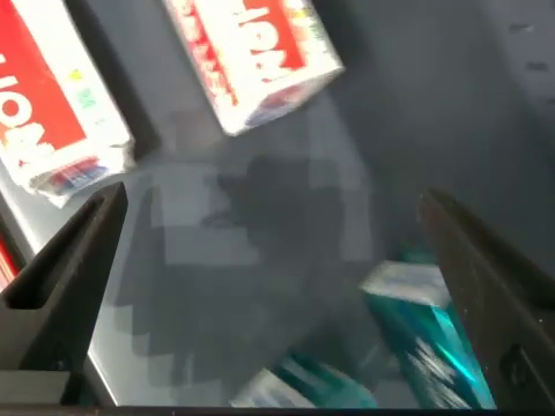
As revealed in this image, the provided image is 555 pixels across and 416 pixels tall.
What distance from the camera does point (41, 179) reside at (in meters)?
0.11

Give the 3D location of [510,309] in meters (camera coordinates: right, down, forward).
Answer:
(0.049, 0.021, 0.083)

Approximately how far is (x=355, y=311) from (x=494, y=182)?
12.3 cm

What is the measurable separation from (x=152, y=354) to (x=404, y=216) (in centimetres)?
14.9

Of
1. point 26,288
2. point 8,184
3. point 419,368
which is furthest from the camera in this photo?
point 419,368

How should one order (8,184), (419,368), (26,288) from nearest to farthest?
(26,288) → (8,184) → (419,368)

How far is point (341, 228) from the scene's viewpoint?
202mm

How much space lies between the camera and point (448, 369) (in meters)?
0.16

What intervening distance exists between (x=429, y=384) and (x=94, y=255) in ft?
0.54

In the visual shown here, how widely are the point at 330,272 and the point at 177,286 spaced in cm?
7.8

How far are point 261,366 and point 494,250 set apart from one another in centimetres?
12.6

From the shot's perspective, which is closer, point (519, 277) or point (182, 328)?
point (519, 277)

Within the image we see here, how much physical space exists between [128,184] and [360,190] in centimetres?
11.9

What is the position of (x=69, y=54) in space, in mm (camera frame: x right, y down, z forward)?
(-66, -48, 113)

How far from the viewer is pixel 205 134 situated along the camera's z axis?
0.599 feet

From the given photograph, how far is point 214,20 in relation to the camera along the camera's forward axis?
14.3 centimetres

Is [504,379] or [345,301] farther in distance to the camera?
[345,301]

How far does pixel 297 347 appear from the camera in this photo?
0.623 feet

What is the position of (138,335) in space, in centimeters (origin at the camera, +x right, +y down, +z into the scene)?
(-6.3, 5.8, 16.5)

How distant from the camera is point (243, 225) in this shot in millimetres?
189

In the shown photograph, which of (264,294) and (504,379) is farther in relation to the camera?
(264,294)

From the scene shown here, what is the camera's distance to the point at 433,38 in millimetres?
232

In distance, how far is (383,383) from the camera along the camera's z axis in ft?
0.67
